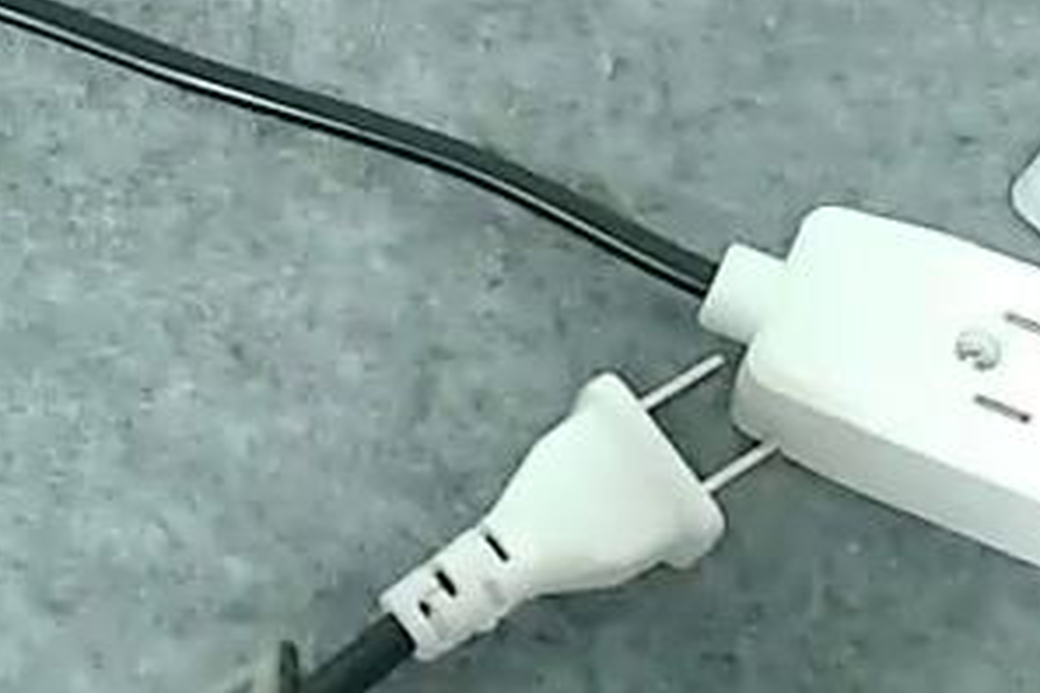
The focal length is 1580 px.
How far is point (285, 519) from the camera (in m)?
0.191
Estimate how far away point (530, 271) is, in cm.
20.7
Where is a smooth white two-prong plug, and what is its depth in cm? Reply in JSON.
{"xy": [604, 502], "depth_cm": 18.4}
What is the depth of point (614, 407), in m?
0.188
